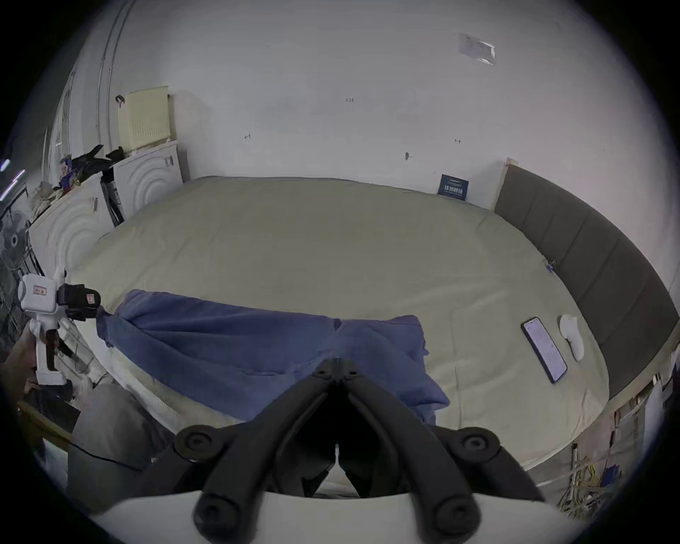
**Question:** Camera-to-surface at [232, 343] range?
**Answer:** 26.0 centimetres.

**Question:** Distance of the surface at [488, 140] from the lens?
**Answer:** 75.6 centimetres.

**Question:** Estimate depth: the surface at [505, 347].
**Answer:** 28.3 centimetres.

**Question:** I want to know how far the surface at [314, 145] is from the camera.
**Answer:** 99.9 centimetres.

**Question:** depth of the surface at [476, 153]
**Answer:** 82.9 centimetres.

**Question:** how far away is the surface at [238, 146] from the camera in this shot
**Answer:** 105.0 centimetres.

